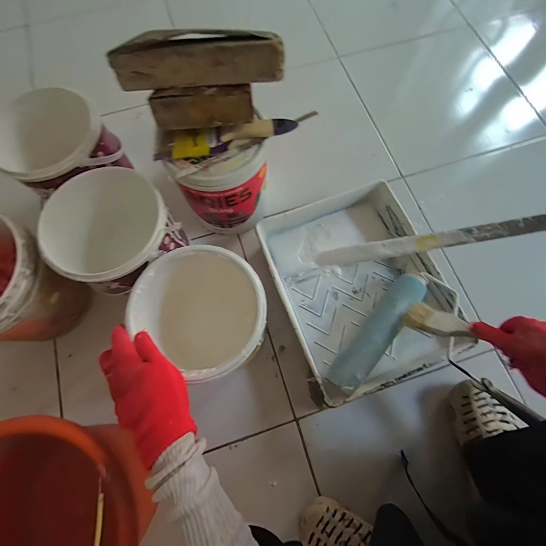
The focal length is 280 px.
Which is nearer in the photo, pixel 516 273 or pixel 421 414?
pixel 421 414

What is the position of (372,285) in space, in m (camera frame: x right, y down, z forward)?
(0.191, 0.025, 0.544)

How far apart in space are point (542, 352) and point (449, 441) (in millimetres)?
249

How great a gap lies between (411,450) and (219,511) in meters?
0.364

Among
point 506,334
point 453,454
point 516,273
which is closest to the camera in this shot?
point 506,334

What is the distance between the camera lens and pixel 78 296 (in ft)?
1.814

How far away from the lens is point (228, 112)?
389 mm

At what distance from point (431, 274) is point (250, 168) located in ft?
1.230

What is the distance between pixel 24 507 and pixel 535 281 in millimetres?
1485

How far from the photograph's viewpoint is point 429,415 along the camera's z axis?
50.0 cm

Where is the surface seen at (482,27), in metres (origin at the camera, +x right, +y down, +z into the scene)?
(1.100, -1.288, 1.477)

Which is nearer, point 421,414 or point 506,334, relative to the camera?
point 506,334

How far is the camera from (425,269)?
52.8 centimetres

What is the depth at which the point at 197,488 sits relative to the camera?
271mm

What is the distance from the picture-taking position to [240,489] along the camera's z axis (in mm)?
465

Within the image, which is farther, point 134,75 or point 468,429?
point 468,429

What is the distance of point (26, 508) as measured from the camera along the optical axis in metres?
0.390

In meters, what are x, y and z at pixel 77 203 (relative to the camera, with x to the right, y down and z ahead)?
(-0.307, -0.109, 0.442)

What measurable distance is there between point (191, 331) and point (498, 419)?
527 millimetres

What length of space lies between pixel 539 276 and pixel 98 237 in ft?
4.548

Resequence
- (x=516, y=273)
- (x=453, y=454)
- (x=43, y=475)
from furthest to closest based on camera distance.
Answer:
(x=516, y=273)
(x=453, y=454)
(x=43, y=475)

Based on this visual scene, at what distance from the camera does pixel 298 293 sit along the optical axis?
0.541 metres

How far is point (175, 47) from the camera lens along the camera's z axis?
1.147ft
